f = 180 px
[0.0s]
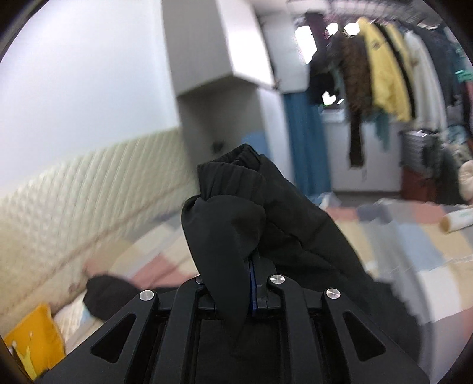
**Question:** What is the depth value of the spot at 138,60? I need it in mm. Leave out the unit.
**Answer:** 799

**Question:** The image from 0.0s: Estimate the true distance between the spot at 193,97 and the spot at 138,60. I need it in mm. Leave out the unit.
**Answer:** 505

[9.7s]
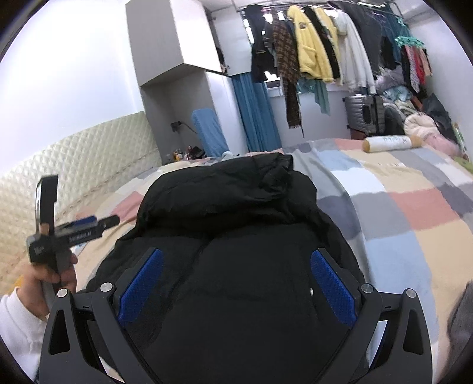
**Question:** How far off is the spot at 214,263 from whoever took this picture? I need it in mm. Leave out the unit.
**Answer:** 300

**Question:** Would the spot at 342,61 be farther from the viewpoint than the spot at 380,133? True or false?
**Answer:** False.

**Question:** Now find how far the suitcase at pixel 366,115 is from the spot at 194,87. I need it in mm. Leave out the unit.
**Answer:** 1682

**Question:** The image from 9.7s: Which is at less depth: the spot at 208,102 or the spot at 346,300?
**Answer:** spot at 346,300

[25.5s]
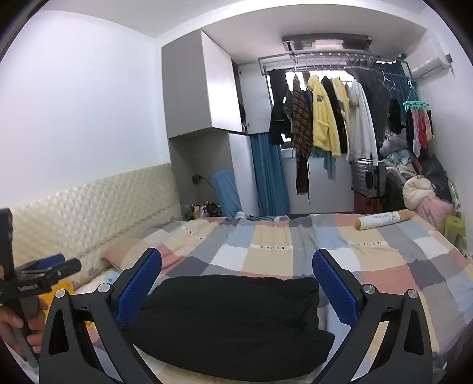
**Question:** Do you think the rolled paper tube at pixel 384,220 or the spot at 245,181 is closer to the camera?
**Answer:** rolled paper tube at pixel 384,220

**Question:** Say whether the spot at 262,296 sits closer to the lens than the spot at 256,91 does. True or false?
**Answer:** True.

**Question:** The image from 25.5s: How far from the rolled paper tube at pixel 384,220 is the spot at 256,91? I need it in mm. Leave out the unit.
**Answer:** 2099

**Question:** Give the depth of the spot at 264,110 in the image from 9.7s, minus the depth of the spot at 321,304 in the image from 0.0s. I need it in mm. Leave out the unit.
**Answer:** 1950

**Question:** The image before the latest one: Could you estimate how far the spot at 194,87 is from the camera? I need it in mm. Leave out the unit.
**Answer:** 1371

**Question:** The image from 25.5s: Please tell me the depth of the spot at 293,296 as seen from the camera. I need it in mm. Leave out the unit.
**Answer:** 406

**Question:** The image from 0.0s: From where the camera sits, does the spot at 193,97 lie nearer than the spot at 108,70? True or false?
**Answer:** False.

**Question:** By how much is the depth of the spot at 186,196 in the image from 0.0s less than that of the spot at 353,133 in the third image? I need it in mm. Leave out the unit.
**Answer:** 250

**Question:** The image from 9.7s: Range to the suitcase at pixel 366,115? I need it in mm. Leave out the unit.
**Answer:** 1319

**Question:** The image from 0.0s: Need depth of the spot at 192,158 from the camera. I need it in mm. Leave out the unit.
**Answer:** 1169

